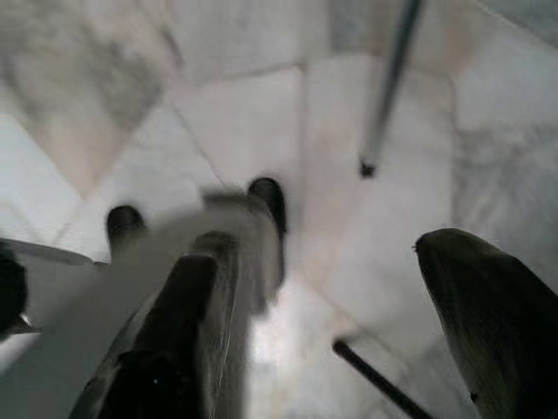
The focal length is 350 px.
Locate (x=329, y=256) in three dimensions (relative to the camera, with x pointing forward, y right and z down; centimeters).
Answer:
(62.5, 8.8, 8.6)

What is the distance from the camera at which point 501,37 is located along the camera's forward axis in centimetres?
56.4

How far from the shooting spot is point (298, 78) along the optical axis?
23.02 inches

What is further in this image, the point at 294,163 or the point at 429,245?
the point at 294,163

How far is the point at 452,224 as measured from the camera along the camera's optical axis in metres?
0.610

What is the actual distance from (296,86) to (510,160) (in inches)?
14.85

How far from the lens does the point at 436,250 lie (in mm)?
89

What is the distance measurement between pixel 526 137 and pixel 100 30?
72.9cm

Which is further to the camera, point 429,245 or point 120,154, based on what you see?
point 120,154

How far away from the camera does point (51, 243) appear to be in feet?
2.141

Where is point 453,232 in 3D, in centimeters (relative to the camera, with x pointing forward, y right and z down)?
(9.2, 4.5, 0.7)

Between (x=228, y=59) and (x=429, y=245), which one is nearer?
(x=429, y=245)

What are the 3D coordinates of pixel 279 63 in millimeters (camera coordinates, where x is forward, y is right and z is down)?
(583, 1, -235)

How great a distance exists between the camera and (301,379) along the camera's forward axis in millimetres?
658

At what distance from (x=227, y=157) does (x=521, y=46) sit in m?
0.506

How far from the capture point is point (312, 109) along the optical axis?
59.1cm

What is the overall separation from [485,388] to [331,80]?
56.6 centimetres

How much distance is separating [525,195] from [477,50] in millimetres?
255

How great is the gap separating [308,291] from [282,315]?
0.214 feet

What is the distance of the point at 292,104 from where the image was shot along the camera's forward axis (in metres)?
0.592

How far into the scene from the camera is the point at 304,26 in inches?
22.49
